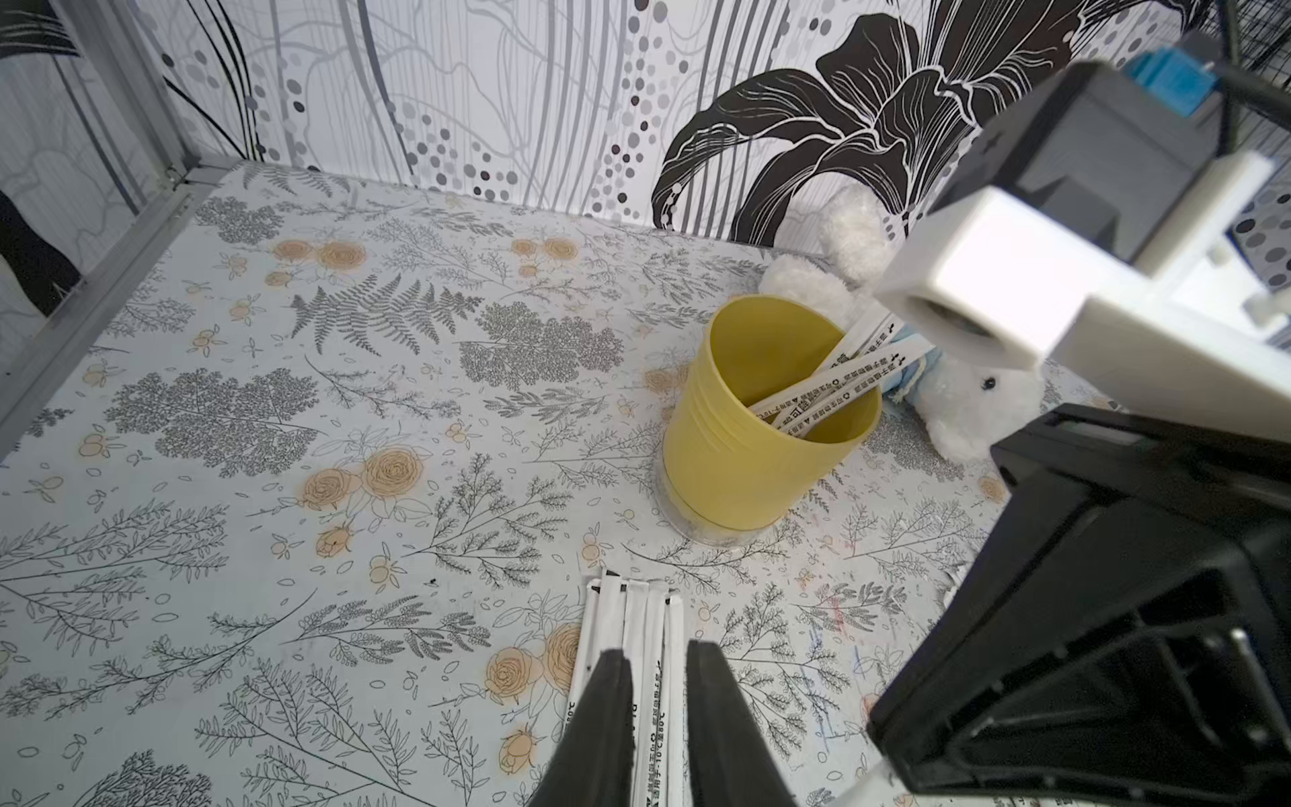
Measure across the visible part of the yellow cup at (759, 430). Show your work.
Actual size: about 10.0 cm
Opposite edges: (694, 360), (811, 485)
Size in the image = sqrt((811 - 694)^2 + (485 - 360)^2) = 171 px
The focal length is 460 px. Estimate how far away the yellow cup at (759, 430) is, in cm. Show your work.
Depth = focal length * actual size / size in the image = 460 * 10.0 / 171 = 26.9 cm
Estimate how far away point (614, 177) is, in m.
0.583
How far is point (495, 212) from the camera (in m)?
0.540
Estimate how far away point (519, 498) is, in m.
0.350
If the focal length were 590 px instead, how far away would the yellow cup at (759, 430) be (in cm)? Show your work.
Depth = focal length * actual size / size in the image = 590 * 10.0 / 171 = 34.5 cm
